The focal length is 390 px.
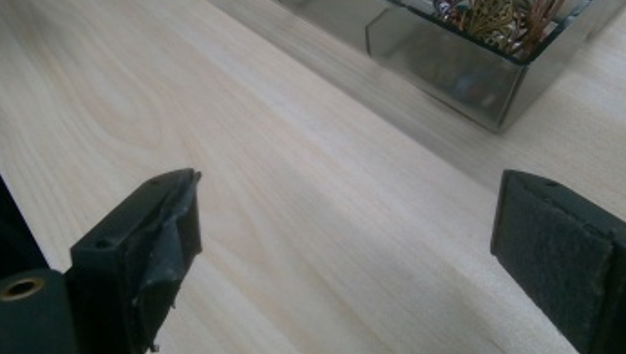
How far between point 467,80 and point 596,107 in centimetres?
5.9

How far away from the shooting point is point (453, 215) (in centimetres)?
14.0

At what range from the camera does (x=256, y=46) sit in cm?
19.7

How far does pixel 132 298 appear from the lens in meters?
0.067

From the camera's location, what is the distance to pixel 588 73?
157mm

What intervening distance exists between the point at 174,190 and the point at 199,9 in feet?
0.549

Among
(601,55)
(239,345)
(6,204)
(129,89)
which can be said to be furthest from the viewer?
(6,204)

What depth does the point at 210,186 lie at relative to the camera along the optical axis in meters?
0.163

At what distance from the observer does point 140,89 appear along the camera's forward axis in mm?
197

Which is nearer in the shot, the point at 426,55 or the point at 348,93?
the point at 426,55

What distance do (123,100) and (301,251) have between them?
0.124 meters

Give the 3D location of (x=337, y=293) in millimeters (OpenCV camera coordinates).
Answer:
(8, 39, 135)

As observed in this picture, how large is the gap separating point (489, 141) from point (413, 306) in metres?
0.069

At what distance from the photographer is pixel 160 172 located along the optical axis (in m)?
0.171

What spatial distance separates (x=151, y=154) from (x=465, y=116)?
0.445ft

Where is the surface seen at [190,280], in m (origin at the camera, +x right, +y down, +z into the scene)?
(-0.045, 0.038, 0.146)

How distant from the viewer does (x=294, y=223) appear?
0.490 feet

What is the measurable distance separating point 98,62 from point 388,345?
0.204 m

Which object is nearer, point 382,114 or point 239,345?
point 239,345

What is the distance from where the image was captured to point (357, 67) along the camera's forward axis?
179 millimetres

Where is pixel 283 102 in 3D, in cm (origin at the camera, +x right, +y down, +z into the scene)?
(-1.3, -3.4, 17.7)

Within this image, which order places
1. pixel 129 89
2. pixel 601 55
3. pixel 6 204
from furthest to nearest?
pixel 6 204 > pixel 129 89 > pixel 601 55
